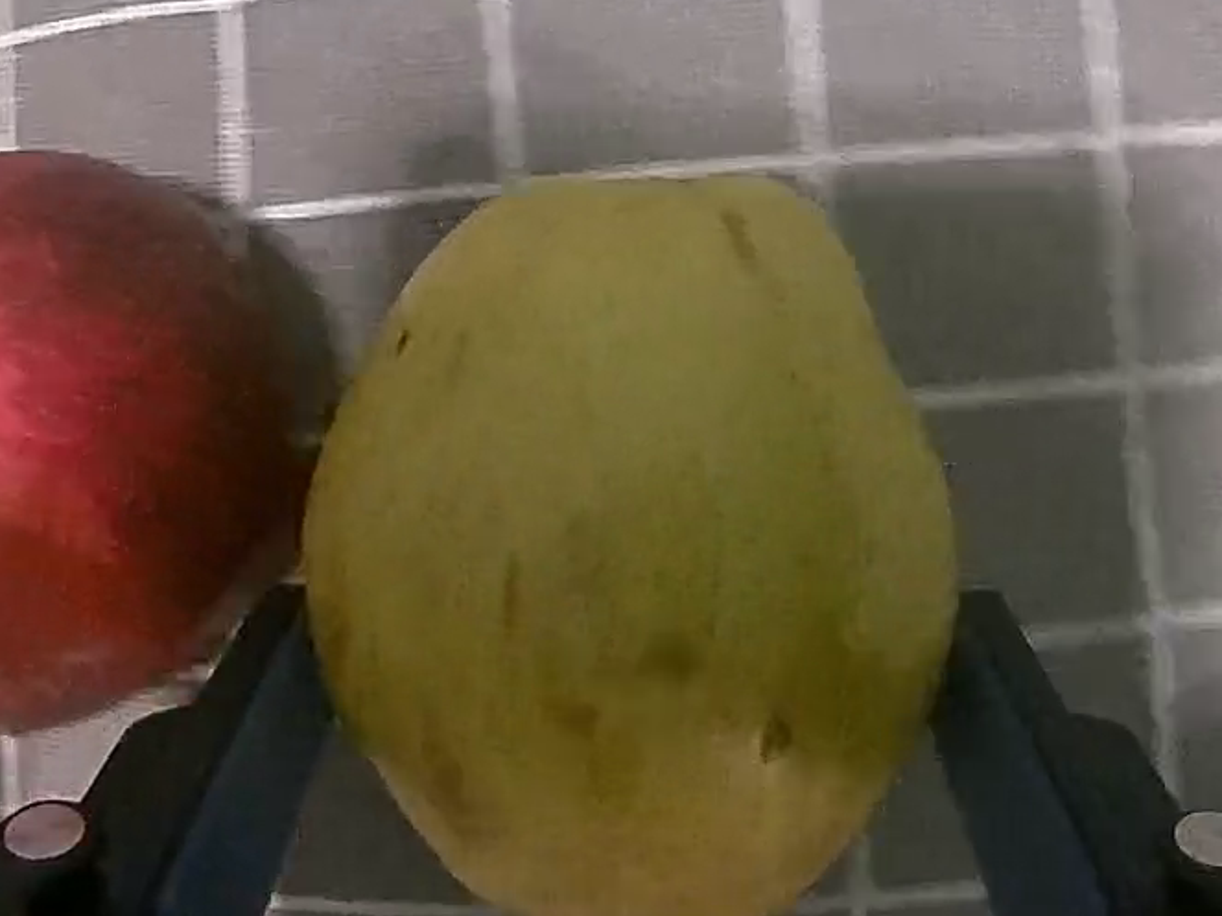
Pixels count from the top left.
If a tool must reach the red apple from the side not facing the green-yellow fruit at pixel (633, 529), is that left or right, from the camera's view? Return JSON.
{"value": "left"}
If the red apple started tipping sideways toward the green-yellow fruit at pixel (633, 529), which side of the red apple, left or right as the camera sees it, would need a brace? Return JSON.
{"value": "right"}
